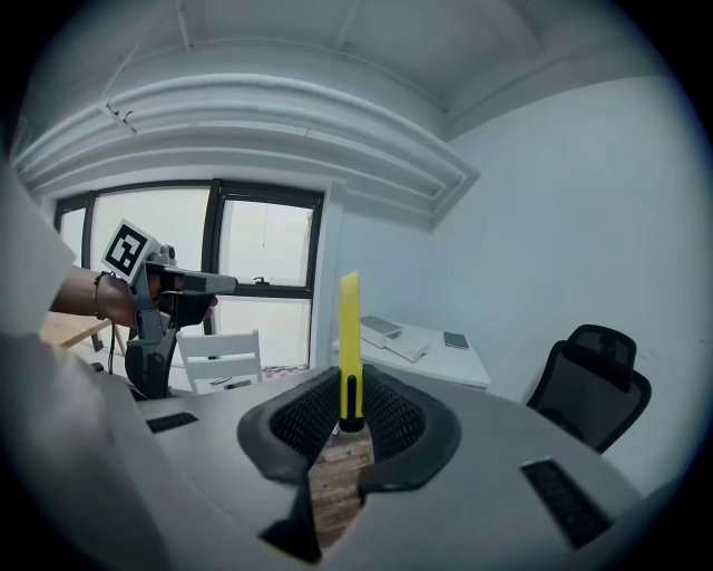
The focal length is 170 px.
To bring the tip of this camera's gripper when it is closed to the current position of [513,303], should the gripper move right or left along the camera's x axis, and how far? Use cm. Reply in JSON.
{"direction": "right", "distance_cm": 99.4}

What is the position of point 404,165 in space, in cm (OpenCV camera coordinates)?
(39.6, -96.4, 118.6)

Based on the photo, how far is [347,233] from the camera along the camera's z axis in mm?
1254

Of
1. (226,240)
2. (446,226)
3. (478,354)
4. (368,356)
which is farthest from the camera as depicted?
(446,226)

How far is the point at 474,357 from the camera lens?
0.798 metres

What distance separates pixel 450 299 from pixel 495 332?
0.457 metres

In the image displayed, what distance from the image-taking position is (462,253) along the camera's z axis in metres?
1.218

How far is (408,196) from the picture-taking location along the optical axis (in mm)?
1418

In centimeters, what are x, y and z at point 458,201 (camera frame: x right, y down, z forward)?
(88.1, -71.0, 124.2)

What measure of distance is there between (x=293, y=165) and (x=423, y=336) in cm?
150.7

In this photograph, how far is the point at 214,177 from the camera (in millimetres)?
969

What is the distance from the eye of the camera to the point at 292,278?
143.5 centimetres

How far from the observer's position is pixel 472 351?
86.0 cm

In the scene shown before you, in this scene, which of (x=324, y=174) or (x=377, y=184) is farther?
(x=377, y=184)

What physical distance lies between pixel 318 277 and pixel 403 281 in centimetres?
77.0

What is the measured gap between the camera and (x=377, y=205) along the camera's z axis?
1316 mm

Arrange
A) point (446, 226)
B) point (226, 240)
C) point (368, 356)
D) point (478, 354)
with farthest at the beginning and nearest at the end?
point (446, 226) > point (226, 240) > point (478, 354) > point (368, 356)

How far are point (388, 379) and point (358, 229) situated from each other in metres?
1.290

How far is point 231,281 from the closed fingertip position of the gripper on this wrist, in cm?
21.4

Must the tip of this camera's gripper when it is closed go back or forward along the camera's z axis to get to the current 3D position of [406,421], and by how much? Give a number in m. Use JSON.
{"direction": "back", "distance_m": 0.044}

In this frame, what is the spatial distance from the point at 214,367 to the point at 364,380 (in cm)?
85.2

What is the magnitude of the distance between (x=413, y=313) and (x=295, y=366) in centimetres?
129.3

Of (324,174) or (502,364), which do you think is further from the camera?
(324,174)

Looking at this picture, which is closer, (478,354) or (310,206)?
(478,354)

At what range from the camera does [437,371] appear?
674mm

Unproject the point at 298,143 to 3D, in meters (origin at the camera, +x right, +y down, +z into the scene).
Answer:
(-0.414, -0.992, 0.954)

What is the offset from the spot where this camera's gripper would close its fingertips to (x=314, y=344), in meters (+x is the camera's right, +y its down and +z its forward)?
(-0.327, 0.433, 1.177)
